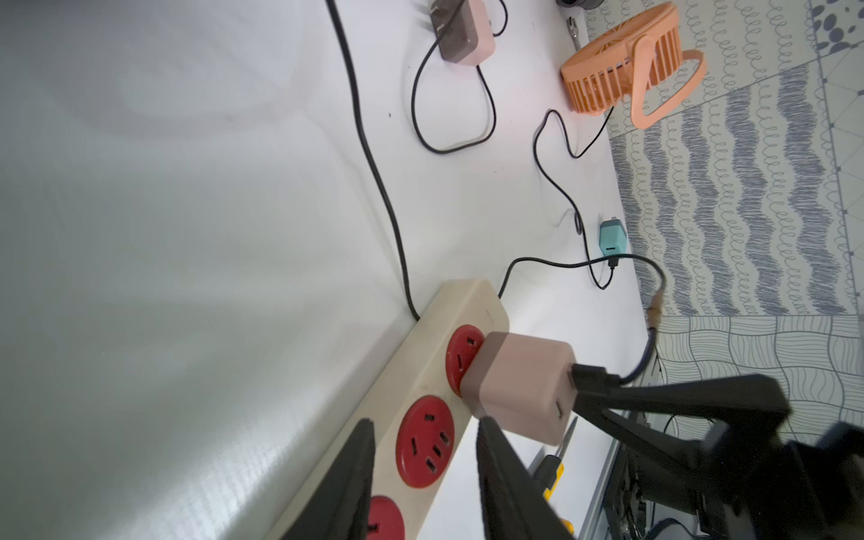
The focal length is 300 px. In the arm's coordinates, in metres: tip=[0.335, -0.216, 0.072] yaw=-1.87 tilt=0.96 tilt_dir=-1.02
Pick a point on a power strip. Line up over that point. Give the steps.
Power strip: pixel (466, 302)
Spot straight below the gripper: (333, 400)
Gap right in the picture: about 0.060 m
Gap up in the picture: about 0.044 m
Picture right, in the arm's axes = (cos(yaw), sin(yaw)) = (cos(-1.87), sin(-1.87)) = (-0.295, -0.956)
Picture up, in the arm's axes = (-sin(yaw), cos(yaw)) = (0.956, -0.295)
Move = gap right * picture right + gap up * picture up = 0.060 * (-0.295, -0.956) + 0.044 * (0.956, -0.295) = (0.024, -0.070) m
Target = tip + move = (0.335, -0.216) + (0.024, -0.070) = (0.359, -0.286) m
Distance to move = sqrt(0.024^2 + (-0.070)^2) = 0.074 m
Lined up before moving (within 0.02 m)? 0.074 >= 0.02, so no
